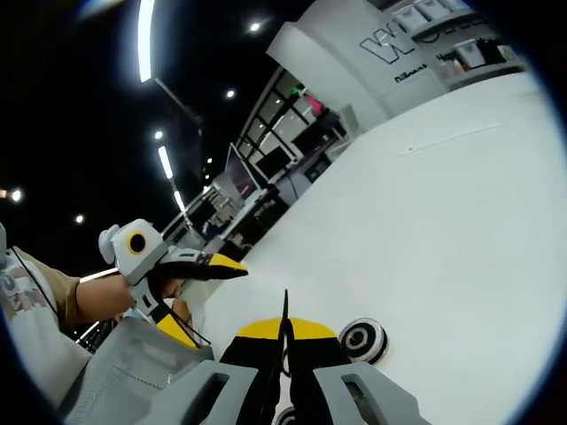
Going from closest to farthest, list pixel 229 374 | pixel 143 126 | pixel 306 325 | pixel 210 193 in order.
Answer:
pixel 229 374 → pixel 306 325 → pixel 143 126 → pixel 210 193

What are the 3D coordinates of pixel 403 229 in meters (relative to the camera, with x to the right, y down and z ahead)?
(0.150, 0.006, 0.206)

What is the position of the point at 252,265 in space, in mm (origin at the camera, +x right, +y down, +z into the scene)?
(-92, 112, 512)

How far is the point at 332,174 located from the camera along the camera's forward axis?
2.261ft

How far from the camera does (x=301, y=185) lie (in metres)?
2.072

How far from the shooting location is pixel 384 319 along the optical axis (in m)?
0.137

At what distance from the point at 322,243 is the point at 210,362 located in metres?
0.302

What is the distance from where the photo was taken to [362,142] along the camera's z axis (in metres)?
0.780

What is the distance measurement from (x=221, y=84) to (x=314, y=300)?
3.210m

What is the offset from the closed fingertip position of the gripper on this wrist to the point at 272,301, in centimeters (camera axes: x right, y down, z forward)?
(-2.6, 6.5, 16.9)

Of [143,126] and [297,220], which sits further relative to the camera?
[143,126]

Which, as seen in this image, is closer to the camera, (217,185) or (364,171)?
(364,171)

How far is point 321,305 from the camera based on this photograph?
211 millimetres

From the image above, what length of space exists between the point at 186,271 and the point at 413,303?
10.20 inches

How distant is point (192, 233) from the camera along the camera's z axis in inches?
173.19

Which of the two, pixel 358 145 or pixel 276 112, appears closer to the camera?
pixel 358 145

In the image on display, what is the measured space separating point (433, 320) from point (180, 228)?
5.078 metres

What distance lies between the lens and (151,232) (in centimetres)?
20.0

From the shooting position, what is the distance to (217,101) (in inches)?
98.99

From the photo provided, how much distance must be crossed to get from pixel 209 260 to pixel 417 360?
238 millimetres

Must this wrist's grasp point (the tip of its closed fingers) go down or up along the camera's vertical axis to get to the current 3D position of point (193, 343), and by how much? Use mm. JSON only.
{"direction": "down", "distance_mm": 50}

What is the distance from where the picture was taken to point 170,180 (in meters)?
3.227

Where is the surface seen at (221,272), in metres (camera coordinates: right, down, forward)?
(-0.077, 0.056, 0.211)

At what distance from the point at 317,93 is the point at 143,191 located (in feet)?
10.947

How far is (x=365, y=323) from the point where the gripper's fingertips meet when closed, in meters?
0.064

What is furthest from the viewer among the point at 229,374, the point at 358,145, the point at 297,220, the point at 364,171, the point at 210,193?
the point at 210,193

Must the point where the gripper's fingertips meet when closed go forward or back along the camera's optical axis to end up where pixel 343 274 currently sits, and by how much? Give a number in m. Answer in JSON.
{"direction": "forward", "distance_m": 0.105}
